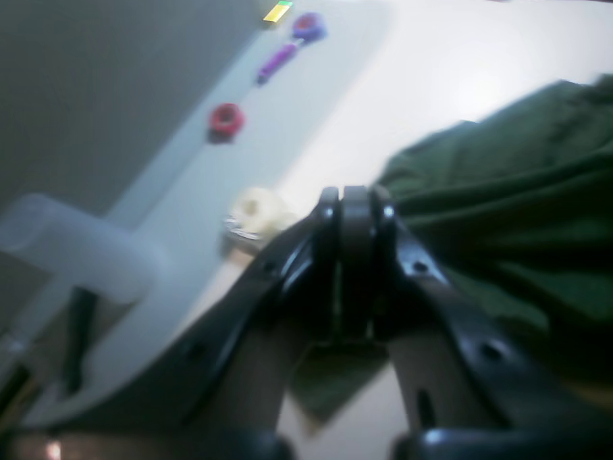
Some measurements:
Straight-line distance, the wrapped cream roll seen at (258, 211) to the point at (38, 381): 12.4 inches.
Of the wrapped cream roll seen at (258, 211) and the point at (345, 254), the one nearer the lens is the point at (345, 254).
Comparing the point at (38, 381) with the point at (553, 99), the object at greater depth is the point at (38, 381).
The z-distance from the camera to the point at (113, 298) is 17.6 inches.
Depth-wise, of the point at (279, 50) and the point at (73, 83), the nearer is the point at (73, 83).
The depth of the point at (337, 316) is 4.0 inches.
